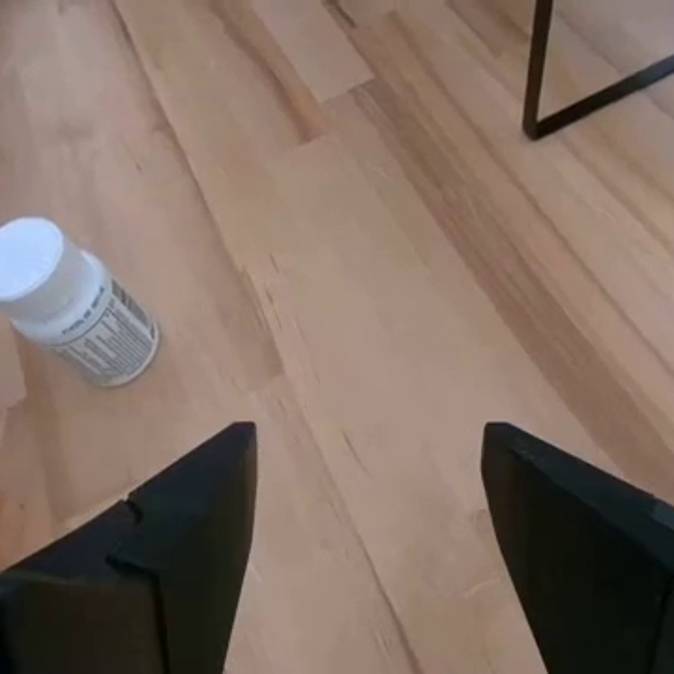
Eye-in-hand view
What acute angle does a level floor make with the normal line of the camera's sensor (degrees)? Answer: 63
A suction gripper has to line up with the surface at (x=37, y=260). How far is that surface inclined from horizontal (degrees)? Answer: 4
